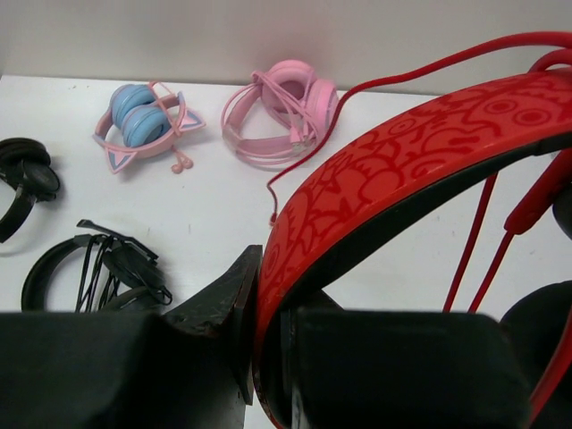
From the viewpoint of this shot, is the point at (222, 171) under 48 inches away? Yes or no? Yes.
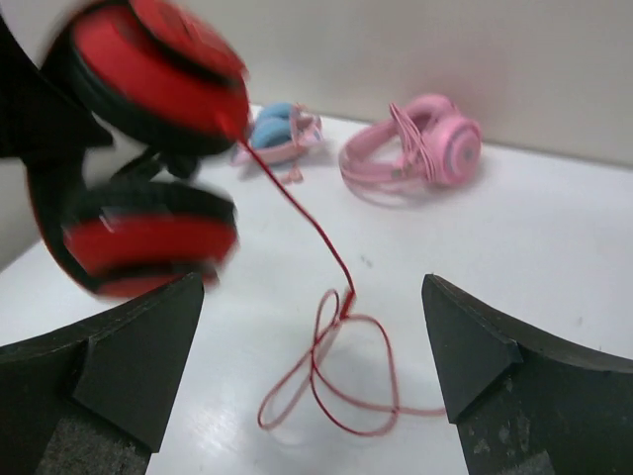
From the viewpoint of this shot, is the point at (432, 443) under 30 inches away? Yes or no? Yes.
